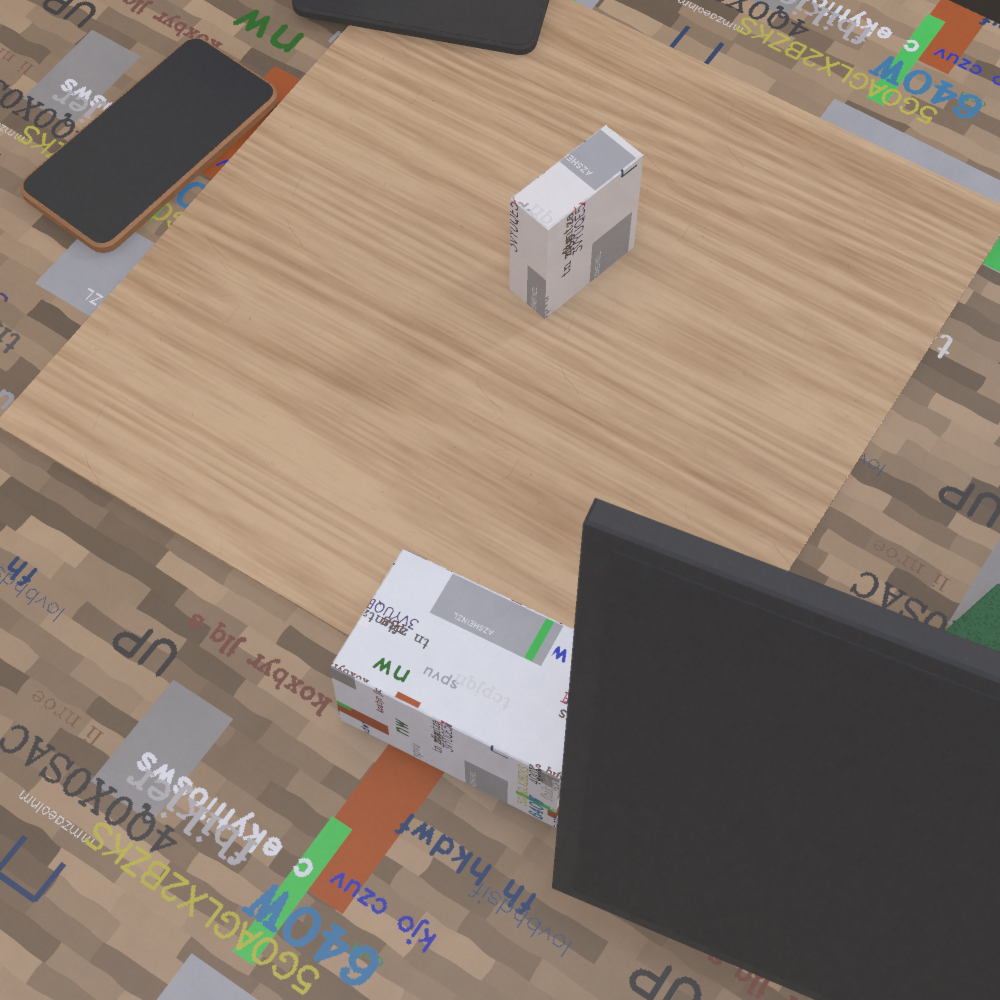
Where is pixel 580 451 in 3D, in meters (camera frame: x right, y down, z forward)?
(0.042, -0.026, 0.993)

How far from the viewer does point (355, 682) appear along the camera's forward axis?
0.864 metres

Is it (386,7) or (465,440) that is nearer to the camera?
(465,440)

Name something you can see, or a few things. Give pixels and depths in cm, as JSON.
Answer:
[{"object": "box", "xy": [574, 221], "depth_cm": 97.7}]

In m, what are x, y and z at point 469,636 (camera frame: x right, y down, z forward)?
(-0.014, 0.063, 0.870)

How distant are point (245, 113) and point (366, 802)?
423 millimetres

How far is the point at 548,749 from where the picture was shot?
0.844 meters

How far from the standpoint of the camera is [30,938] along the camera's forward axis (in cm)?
87.2

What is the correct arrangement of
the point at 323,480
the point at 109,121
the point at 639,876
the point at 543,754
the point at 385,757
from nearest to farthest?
1. the point at 639,876
2. the point at 543,754
3. the point at 385,757
4. the point at 323,480
5. the point at 109,121

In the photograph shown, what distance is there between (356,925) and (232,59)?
52.3 centimetres

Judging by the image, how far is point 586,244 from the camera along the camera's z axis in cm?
100.6

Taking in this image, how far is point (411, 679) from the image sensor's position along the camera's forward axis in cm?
86.0

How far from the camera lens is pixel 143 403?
3.304 feet

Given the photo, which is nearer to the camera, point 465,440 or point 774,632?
point 774,632

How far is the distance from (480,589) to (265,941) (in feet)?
0.624

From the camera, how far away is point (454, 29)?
112.1cm

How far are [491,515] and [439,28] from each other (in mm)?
325

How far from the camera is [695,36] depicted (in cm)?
113.2
